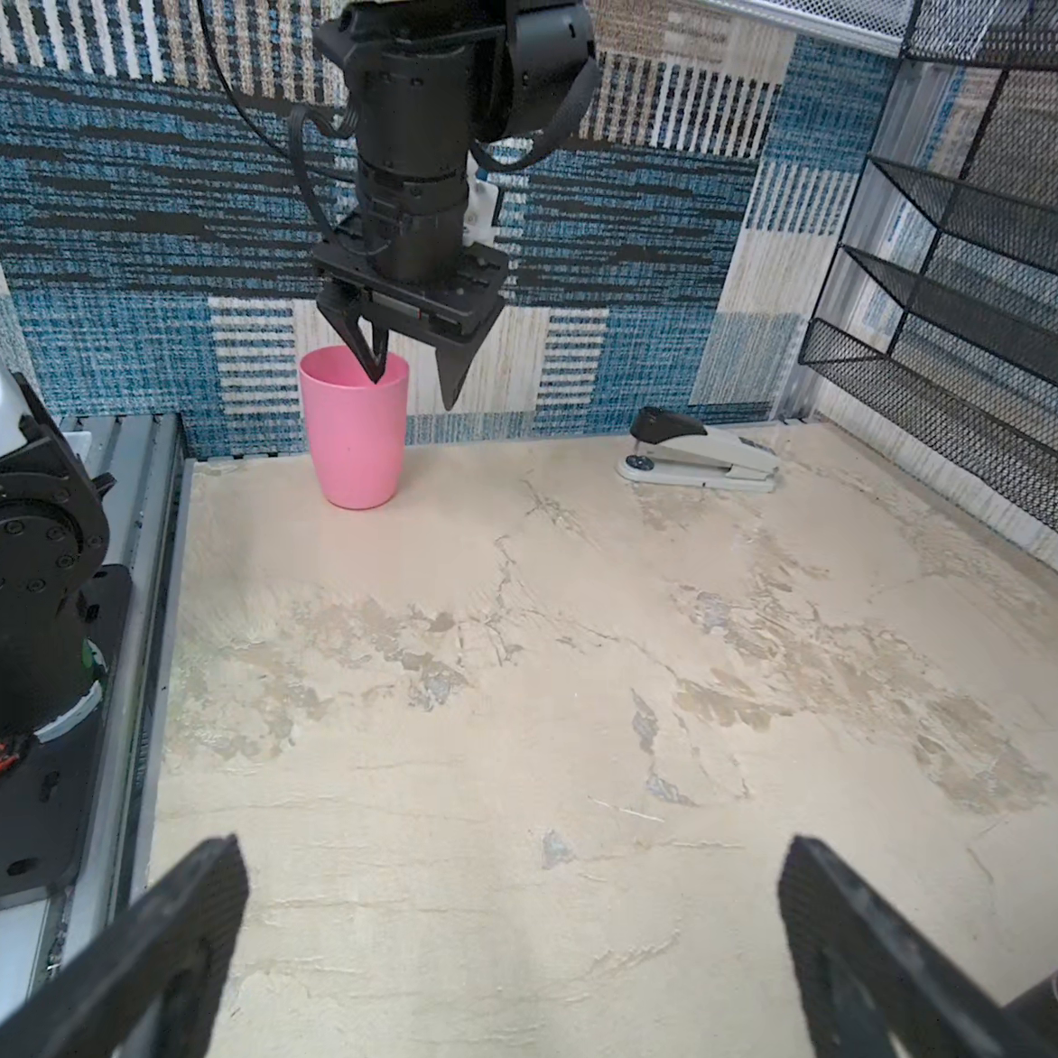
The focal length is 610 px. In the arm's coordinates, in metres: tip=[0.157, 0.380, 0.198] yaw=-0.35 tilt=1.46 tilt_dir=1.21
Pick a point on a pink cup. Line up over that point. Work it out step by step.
Pink cup: at (355, 431)
Going straight down, the gripper lands: below the picture
Offset right in the picture ≈ -0.107 m
Offset up in the picture ≈ 0.360 m
Picture right, in the arm's axes = (cos(yaw), sin(yaw)) = (cos(-0.35), sin(-0.35)) = (0.939, -0.343)
Picture up, in the arm's axes = (-sin(yaw), cos(yaw)) = (0.343, 0.939)
Move = offset right × picture right + offset up × picture up = -0.107 × (0.939, -0.343) + 0.360 × (0.343, 0.939) = (0.023, 0.375) m
Goal = tip + move = (0.157, 0.380) + (0.023, 0.375) = (0.180, 0.755) m
Distance to move = √(0.023² + 0.375²) = 0.376 m
Lined up to begin with (within 0.02 m)? 0.376 ≥ 0.02, so no
